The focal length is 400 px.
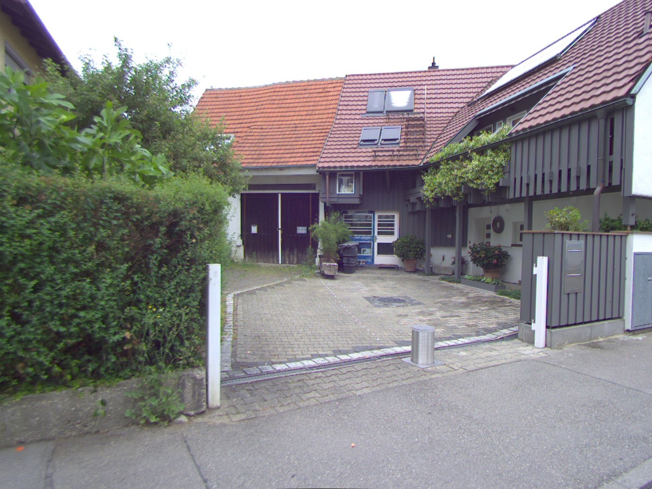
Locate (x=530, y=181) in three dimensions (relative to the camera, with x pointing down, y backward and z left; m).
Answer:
(-1.31, -8.72, -4.44)

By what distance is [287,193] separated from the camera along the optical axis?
1629 cm

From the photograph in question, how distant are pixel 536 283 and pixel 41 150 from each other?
19.8 ft

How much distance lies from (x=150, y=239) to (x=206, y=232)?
64 centimetres

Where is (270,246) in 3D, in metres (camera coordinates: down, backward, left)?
(0.08, -16.59, 2.29)

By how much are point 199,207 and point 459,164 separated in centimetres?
937

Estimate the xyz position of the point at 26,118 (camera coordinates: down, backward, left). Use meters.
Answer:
(-0.94, -3.14, 2.34)

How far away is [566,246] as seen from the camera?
5.95m

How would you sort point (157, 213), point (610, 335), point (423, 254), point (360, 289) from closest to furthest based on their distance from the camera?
point (157, 213) < point (610, 335) < point (360, 289) < point (423, 254)

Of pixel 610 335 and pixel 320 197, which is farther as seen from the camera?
pixel 320 197

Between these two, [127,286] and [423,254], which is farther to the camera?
[423,254]

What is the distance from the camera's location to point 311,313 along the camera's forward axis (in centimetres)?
741

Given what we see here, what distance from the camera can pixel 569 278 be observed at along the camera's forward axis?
591 cm

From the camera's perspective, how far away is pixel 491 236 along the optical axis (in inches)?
524

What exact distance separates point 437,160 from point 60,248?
11.4 m

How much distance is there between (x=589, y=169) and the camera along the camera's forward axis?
7.22 meters

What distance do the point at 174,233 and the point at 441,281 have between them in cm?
953

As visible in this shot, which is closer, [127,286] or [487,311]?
[127,286]

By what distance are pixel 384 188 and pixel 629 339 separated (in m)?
10.1

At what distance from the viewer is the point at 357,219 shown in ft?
60.0

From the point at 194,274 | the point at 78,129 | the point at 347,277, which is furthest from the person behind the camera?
the point at 347,277

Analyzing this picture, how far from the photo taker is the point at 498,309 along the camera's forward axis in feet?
25.7

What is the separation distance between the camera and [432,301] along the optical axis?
28.9ft
